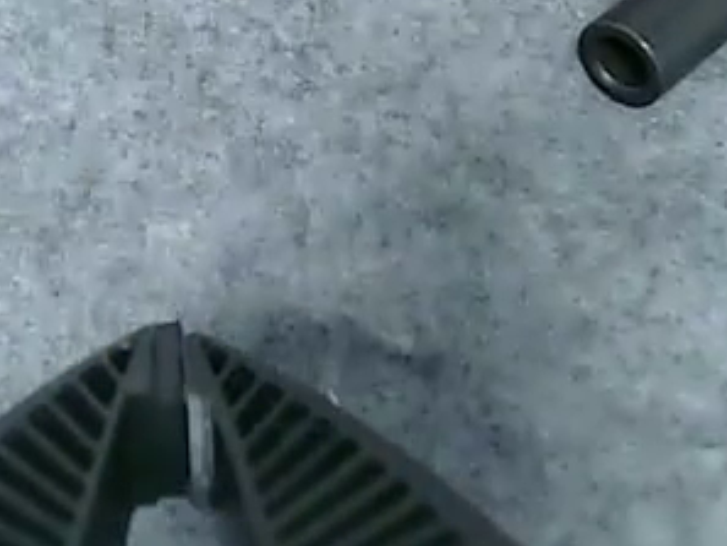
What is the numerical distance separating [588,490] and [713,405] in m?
0.03

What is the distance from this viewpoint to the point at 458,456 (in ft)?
0.58

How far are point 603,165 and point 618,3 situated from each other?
2.9cm

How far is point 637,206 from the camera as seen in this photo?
0.20 metres

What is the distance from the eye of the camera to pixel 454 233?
7.55 inches

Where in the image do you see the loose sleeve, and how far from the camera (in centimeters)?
(679, 20), 19.6 centimeters

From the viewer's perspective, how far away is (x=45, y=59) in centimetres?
19.2

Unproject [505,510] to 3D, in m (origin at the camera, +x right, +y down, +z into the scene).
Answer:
(0.021, 0.036, 0.176)

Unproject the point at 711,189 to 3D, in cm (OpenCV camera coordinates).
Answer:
(6.1, -1.5, 20.3)

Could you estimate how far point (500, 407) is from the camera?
182 millimetres

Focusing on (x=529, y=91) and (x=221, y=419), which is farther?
(x=529, y=91)

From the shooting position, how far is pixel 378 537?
9.8 centimetres

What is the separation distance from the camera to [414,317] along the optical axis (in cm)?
18.5

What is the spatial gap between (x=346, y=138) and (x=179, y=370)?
83 millimetres

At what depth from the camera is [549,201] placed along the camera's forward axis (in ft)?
0.65

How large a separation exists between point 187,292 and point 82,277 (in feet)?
0.06

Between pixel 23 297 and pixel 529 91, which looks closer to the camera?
pixel 23 297
